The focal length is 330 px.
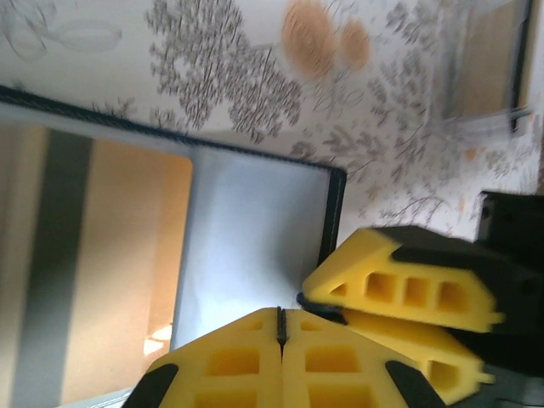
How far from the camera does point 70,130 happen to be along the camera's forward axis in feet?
0.362

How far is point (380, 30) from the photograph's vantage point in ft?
0.730

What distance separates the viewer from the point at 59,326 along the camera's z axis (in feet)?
0.367

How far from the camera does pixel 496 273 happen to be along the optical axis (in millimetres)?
107

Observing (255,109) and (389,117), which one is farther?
(389,117)

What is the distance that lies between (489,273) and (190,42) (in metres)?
0.140

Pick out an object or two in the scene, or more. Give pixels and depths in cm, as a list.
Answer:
- open holder (256, 246): 17.0 cm

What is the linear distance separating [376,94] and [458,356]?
17.2 cm

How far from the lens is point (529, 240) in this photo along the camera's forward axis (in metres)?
0.120

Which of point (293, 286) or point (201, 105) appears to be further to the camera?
point (293, 286)

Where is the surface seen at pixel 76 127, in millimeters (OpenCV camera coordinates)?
(-67, -26, 111)

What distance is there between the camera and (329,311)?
0.132 m

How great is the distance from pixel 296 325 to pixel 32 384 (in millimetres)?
95

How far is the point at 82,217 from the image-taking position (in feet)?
0.369

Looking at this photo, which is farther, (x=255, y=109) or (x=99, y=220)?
(x=255, y=109)

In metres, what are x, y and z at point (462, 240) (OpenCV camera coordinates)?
(0.071, 0.014, 0.124)

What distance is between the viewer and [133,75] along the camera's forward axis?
0.400ft

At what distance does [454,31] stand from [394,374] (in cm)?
33.7
